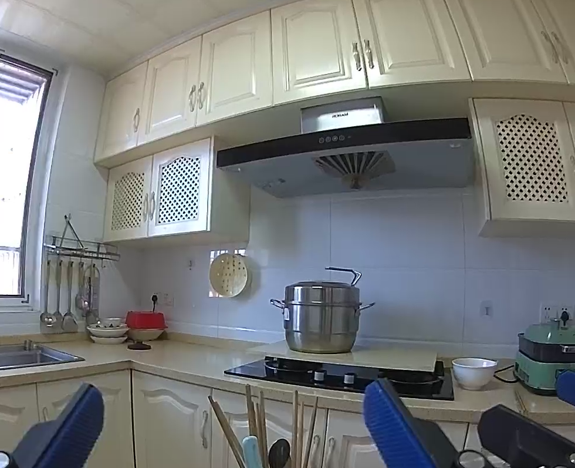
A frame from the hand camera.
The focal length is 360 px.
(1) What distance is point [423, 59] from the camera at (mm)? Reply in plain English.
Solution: The distance between the lens and point [423, 59] is 1014mm.
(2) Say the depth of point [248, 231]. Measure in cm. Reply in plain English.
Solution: The depth of point [248, 231] is 158.1cm.
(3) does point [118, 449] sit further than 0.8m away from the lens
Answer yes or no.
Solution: Yes
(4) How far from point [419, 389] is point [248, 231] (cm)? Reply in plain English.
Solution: Straight-line distance, point [248, 231] to point [419, 389]: 98.8cm.
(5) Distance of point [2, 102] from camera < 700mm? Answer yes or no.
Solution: No
